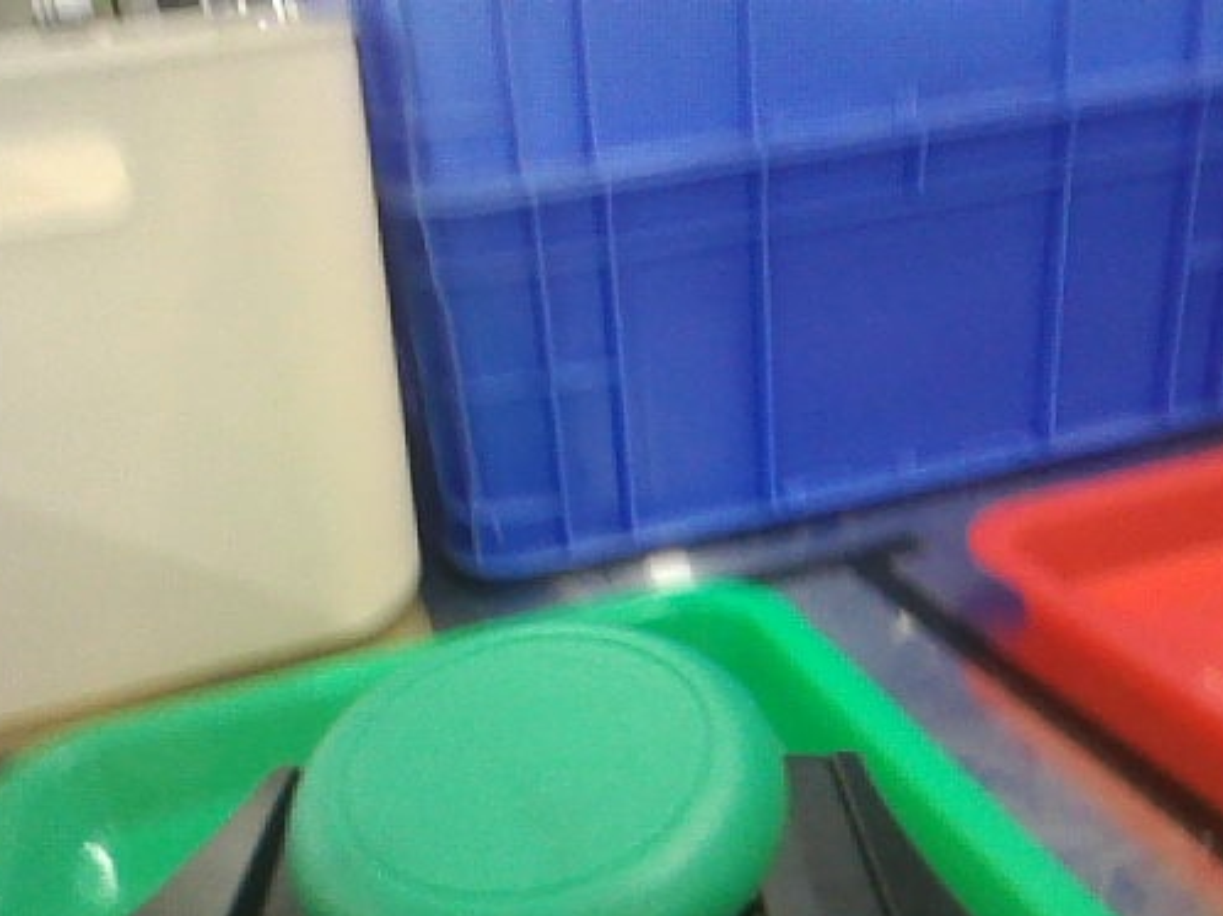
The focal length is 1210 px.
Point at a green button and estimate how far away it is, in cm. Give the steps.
Location: (539, 816)
Endpoints: (296, 876), (779, 755)
Apparent span = sqrt((779 - 296)^2 + (876 - 755)^2) = 498 px
True span: about 3.6 cm
Distance = focal length * true span / apparent span = 1210 * 3.6 / 498 = 8.7 cm
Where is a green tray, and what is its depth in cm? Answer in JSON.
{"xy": [82, 828], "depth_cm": 37.5}
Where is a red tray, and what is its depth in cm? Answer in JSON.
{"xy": [1199, 590], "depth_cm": 44.5}
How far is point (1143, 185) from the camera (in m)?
0.53
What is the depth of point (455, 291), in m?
0.46
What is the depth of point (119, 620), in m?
0.45
